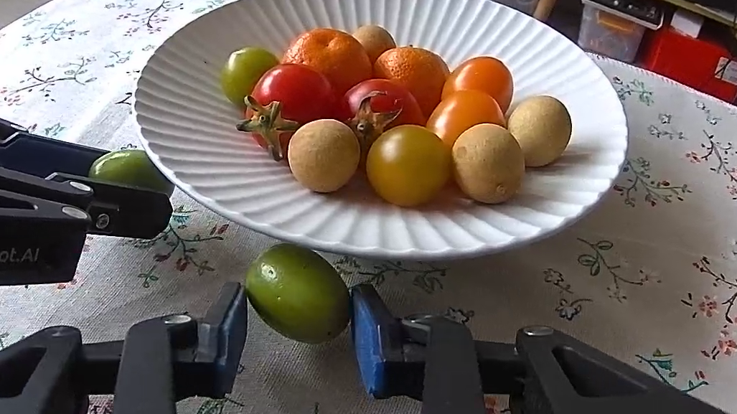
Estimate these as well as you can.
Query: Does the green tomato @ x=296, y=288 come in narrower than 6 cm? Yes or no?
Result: Yes.
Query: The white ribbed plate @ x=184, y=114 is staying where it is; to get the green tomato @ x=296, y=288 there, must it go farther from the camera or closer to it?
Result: farther
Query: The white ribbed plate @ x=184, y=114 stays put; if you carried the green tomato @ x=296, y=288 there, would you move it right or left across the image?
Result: left
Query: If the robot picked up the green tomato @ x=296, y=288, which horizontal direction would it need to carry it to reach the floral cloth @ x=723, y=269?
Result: right
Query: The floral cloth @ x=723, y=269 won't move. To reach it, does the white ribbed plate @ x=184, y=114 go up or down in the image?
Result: down
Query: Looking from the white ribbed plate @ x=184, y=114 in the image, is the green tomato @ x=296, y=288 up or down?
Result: down
